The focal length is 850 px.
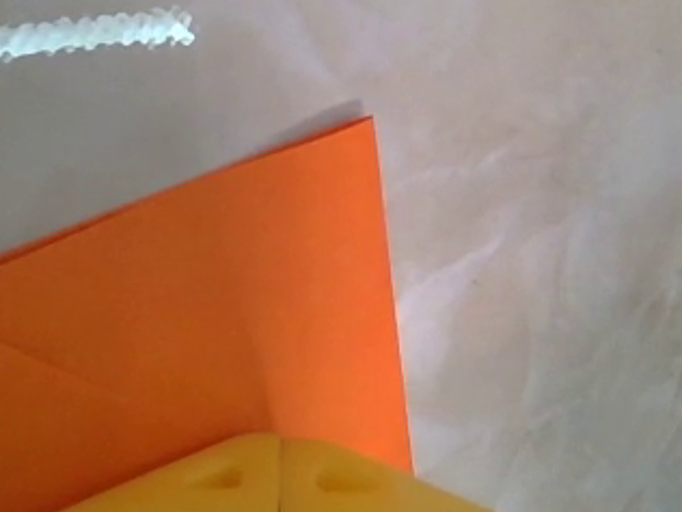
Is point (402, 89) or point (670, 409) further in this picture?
point (670, 409)

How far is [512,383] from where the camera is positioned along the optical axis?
0.429ft

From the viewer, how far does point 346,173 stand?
0.094m

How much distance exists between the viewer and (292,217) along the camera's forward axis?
0.090 meters

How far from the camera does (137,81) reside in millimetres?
74

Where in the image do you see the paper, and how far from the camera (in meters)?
[29,379], 0.073 meters

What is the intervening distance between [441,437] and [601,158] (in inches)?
1.93

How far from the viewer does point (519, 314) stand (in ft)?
0.417

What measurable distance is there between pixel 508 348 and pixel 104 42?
79 millimetres

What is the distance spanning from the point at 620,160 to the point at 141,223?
8.7 centimetres

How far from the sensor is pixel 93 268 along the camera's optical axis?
0.075 meters

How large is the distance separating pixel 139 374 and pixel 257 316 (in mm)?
14

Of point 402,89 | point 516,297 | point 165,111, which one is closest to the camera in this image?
point 165,111

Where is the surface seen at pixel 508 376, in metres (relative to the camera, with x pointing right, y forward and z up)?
(0.024, 0.129, -0.017)

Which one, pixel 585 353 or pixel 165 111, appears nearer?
pixel 165 111

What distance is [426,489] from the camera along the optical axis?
82 millimetres

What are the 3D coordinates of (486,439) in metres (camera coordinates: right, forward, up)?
(0.021, 0.130, -0.026)

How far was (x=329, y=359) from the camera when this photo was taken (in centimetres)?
9.9
